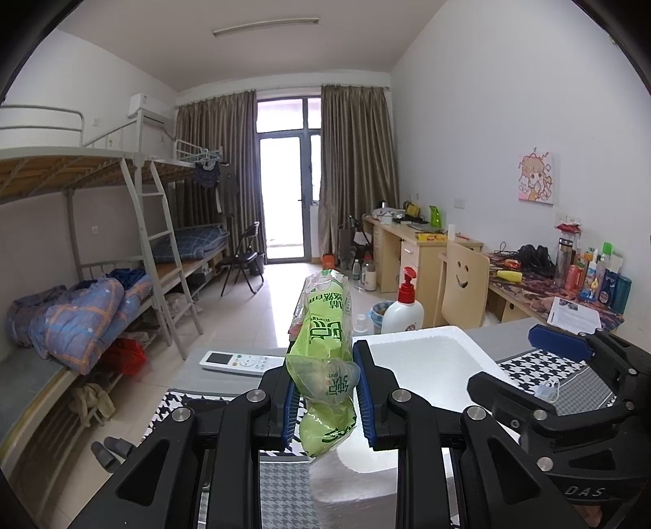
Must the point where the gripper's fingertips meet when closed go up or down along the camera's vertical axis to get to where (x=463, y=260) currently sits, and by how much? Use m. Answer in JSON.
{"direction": "up", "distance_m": 0.138}

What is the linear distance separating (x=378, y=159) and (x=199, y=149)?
2445mm

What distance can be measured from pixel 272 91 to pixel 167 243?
106.86 inches

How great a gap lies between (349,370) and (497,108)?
1.980 m

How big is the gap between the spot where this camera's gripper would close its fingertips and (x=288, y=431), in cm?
6.5

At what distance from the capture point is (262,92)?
2914mm

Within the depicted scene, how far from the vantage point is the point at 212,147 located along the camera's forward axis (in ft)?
10.010

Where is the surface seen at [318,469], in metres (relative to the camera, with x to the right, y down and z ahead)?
(-0.005, 0.109, 0.118)

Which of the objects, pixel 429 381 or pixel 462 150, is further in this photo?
pixel 462 150

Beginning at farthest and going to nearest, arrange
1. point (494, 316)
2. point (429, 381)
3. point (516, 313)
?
point (494, 316), point (516, 313), point (429, 381)

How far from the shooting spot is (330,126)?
3.114 m

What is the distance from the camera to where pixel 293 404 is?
81 millimetres

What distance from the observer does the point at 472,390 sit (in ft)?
0.358

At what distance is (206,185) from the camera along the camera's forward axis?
239.6cm

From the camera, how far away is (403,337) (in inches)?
10.16

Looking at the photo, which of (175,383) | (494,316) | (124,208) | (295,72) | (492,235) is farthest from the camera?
(295,72)

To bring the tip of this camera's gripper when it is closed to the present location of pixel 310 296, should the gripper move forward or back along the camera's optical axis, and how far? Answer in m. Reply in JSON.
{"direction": "back", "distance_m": 0.018}

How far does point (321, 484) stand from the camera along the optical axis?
0.353ft

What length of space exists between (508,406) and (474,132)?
2152 mm

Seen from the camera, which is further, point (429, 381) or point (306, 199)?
point (306, 199)

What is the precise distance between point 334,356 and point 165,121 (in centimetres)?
416.7

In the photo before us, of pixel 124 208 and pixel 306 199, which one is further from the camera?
pixel 306 199

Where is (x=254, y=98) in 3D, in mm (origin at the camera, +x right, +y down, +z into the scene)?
(-1083, -2761, 2880)

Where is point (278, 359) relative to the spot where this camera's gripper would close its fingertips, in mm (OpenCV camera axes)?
(-92, 108, 324)

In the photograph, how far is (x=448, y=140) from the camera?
1.883m

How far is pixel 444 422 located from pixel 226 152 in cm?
391.8

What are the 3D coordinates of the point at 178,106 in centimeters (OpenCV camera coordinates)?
(-241.8, -287.3, 274.2)
